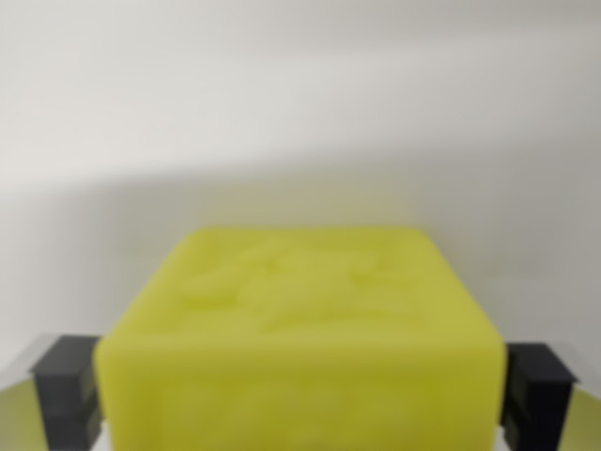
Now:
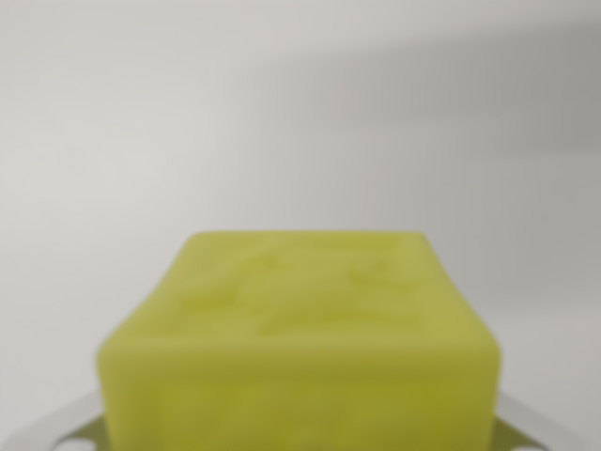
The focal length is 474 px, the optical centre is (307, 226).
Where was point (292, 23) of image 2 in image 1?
out of view
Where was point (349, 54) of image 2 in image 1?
out of view
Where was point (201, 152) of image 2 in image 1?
[8, 266]
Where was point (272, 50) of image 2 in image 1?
out of view
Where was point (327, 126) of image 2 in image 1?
[356, 196]
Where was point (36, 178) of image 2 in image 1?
out of view
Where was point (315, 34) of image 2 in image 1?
out of view
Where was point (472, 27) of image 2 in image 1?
out of view
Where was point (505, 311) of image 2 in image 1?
out of view
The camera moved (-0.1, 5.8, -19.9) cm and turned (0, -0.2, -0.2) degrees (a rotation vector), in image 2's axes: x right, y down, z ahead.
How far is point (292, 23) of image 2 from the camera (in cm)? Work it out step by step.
Match in image 1: out of view, so can't triangulate
Depth: about 28.8 cm
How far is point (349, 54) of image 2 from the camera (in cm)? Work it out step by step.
Match in image 1: out of view, so can't triangulate
Depth: about 29.4 cm
